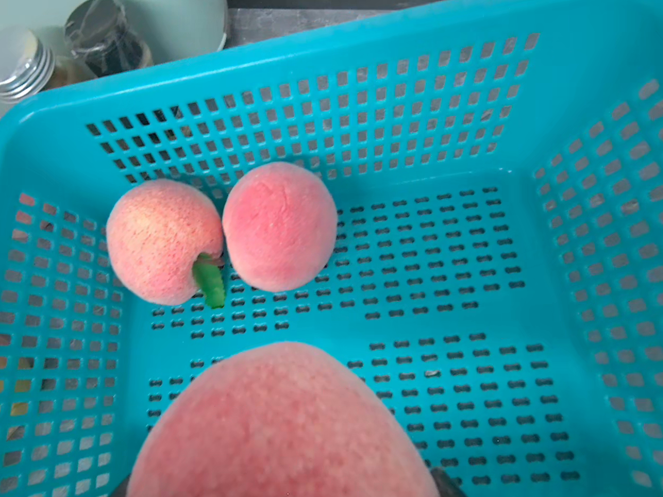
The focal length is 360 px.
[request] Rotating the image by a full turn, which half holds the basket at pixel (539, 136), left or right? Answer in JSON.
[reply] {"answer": "right"}
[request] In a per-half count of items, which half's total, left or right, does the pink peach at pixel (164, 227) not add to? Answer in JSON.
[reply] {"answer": "right"}
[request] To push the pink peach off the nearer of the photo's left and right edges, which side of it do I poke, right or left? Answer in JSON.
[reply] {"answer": "right"}
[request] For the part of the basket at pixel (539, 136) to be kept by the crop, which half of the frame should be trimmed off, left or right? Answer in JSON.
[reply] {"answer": "left"}
